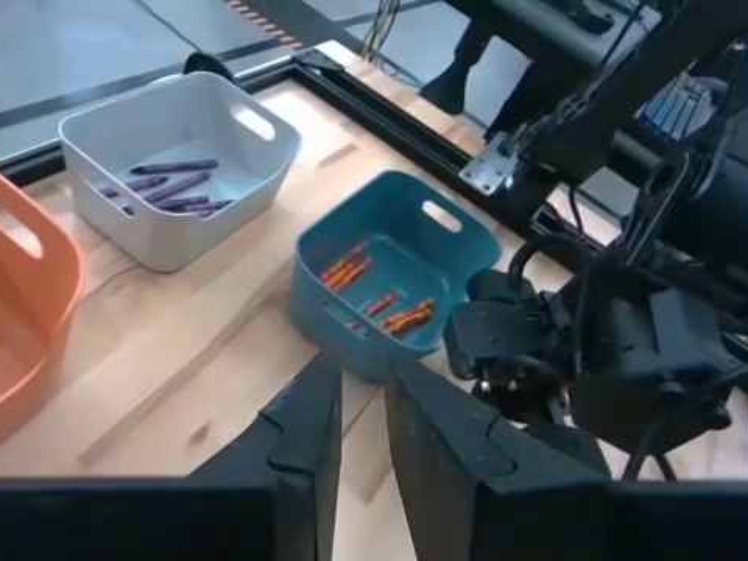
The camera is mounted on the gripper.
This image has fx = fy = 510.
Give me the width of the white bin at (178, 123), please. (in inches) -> 8.7 in
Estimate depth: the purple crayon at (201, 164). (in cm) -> 53.9 cm
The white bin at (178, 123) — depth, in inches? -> 21.0 in
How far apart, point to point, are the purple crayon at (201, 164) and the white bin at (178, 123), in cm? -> 4.8 cm
